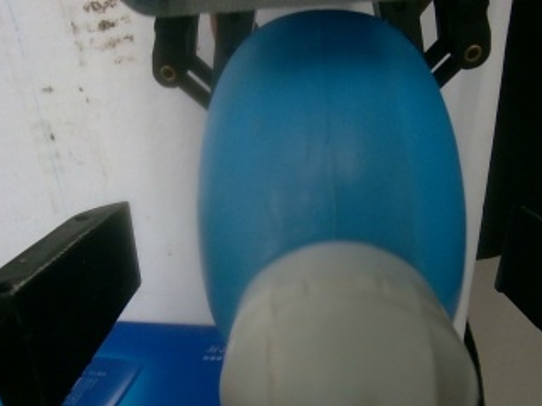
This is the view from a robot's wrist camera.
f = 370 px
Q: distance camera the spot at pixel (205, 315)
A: 29.3 centimeters or so.
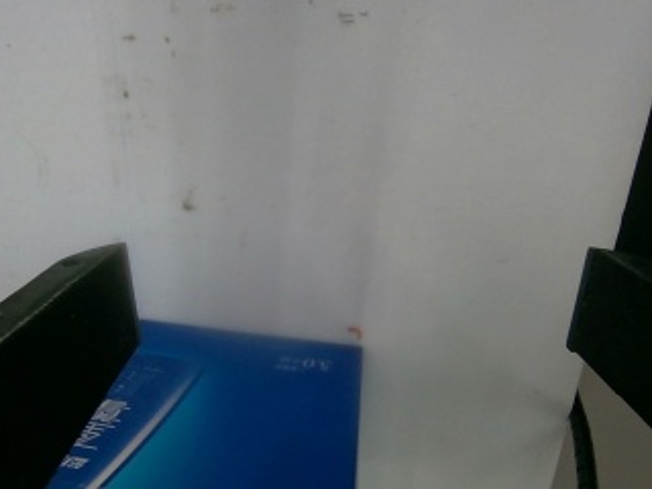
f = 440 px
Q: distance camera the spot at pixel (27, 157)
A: 28.1 centimeters or so.
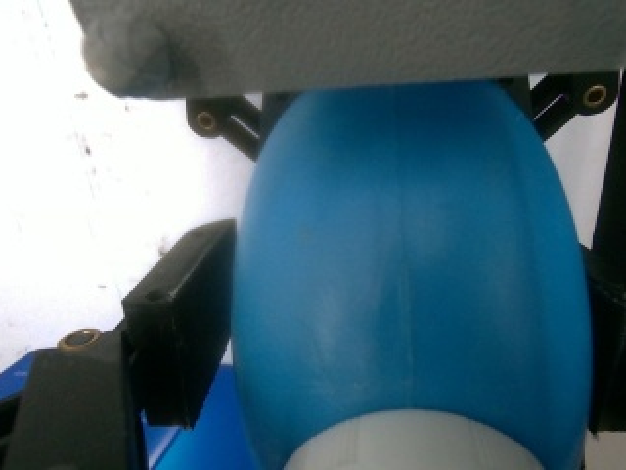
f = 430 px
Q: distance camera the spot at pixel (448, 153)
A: 6.1 centimeters or so.
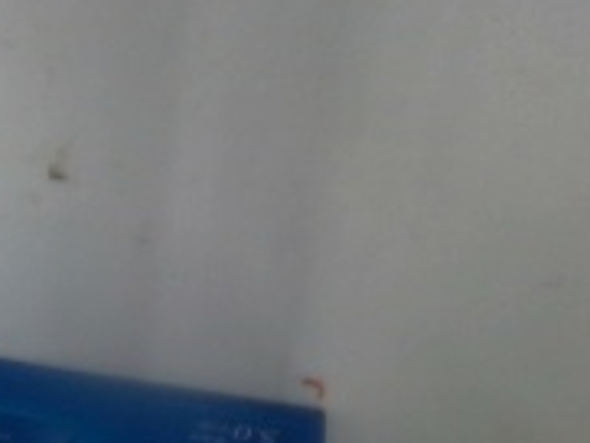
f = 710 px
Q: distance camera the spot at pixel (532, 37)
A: 25.7 centimeters or so.
